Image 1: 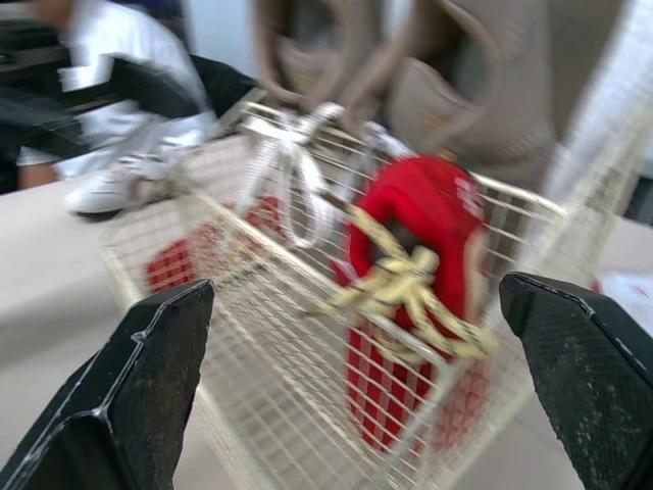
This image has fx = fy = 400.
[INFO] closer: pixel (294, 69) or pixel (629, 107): pixel (629, 107)
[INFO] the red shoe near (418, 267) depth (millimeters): 142
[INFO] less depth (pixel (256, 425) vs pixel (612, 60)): pixel (612, 60)
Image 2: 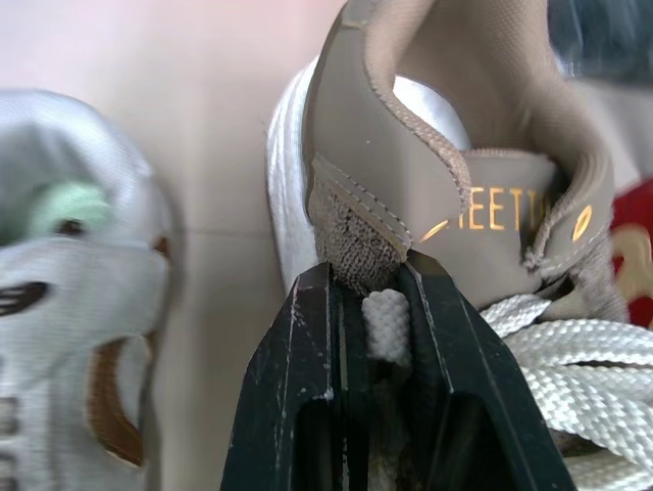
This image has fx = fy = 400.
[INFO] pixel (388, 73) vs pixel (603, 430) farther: pixel (388, 73)
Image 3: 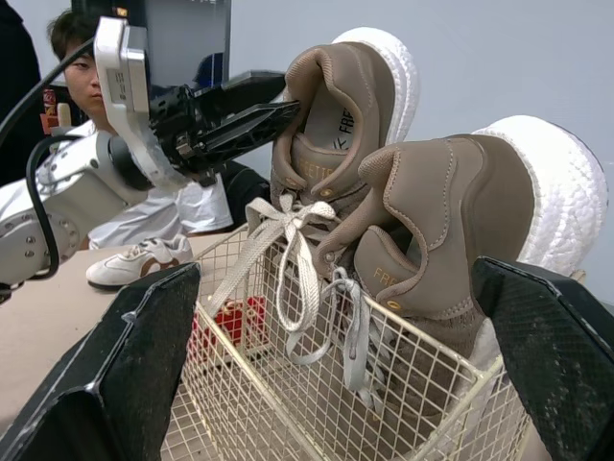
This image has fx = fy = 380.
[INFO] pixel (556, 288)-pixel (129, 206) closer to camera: pixel (556, 288)
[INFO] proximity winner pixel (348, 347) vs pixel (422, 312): pixel (422, 312)
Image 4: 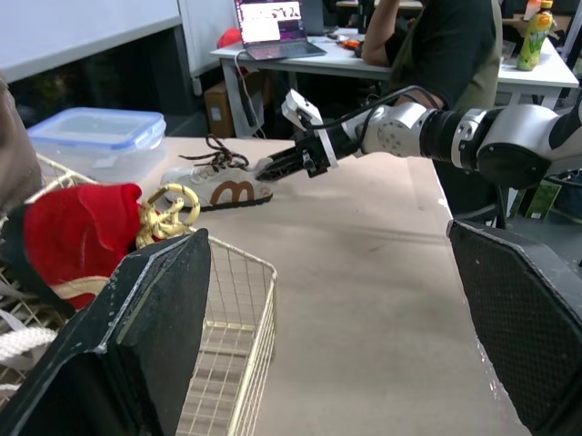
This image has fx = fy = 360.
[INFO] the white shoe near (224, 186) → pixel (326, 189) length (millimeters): 154
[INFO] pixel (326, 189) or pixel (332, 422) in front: pixel (332, 422)
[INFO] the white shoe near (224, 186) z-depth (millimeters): 487
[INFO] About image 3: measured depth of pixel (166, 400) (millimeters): 77
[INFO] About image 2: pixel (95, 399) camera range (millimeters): 103
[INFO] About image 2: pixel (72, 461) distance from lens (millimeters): 97
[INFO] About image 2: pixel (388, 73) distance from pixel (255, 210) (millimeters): 76
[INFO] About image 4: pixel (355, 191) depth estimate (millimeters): 535
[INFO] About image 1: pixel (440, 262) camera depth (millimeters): 143
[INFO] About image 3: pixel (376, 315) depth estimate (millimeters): 217
